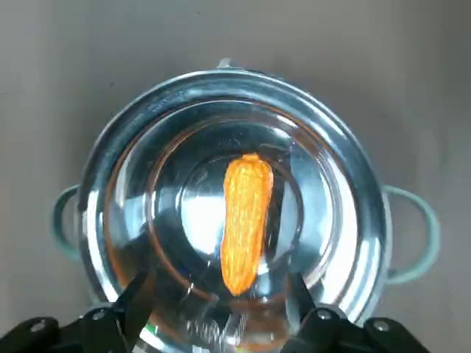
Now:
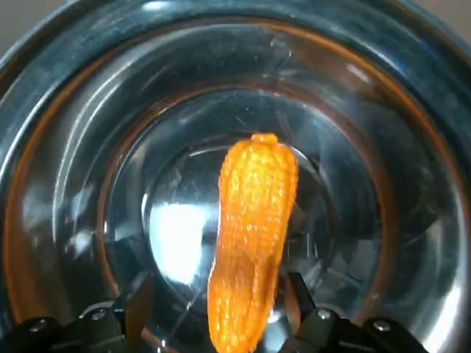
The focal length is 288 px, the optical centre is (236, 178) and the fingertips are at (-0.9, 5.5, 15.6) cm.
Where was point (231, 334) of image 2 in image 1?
[235, 276]
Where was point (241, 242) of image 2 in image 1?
[238, 223]
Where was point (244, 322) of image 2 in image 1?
[242, 268]
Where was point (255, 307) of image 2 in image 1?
[248, 259]
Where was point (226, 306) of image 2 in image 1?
[231, 260]
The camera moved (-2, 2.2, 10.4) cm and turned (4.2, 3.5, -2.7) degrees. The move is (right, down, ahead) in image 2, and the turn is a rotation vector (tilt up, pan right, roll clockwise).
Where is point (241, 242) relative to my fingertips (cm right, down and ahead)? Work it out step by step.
Match in image 1: (238, 223)
Lens distortion: small
Corrected for the turn = (238, 223) rotated by (-4.2, -3.5, 2.7) degrees = (218, 245)
Shift in x = 218 − 241 = -23 px
Pixels from centre = 218 − 236 = -18 px
Depth = (focal length × move right − pixels from centre × move ahead) ÷ shift = (288 × (-2) − (-18) × 10.4) ÷ (-23) = (-576 − (-187.2)) ÷ (-23) = -388.8 ÷ (-23) = 16.9 cm
Right of the camera = (x − centre x) × depth ÷ focal length = (241 − 236) × 16.9 ÷ 288 = 0.3 cm
Down from the camera = (y − centre y) × depth ÷ focal length = (242 − 178) × 16.9 ÷ 288 = 3.8 cm
Offset = (right, down, depth) − fingertips = (0.3, 3.8, 16.9) − (-0.9, 5.5, 15.6) = (1.2, -1.7, 1.3) cm
Would closing now pinch that exact spot? no
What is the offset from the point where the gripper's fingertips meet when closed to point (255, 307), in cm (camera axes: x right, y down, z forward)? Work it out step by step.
Match in image 1: (248, 259)
Lens distortion: small
Corrected for the turn = (248, 259) rotated by (-4.2, -3.5, 2.7) degrees = (226, 282)
Shift in x = 226 − 255 = -29 px
Pixels from centre = 226 − 236 = -10 px
Depth = (focal length × move right − pixels from centre × move ahead) ÷ shift = (288 × (-2) − (-10) × 10.4) ÷ (-29) = (-576 − (-104)) ÷ (-29) = -472 ÷ (-29) = 16.3 cm
Right of the camera = (x − centre x) × depth ÷ focal length = (255 − 236) × 16.3 ÷ 288 = 1.1 cm
Down from the camera = (y − centre y) × depth ÷ focal length = (307 − 178) × 16.3 ÷ 288 = 7.3 cm
Offset = (right, down, depth) − fingertips = (1.1, 7.3, 16.3) − (-0.9, 5.5, 15.6) = (2.0, 1.8, 0.7) cm
Would closing now pinch that exact spot? no
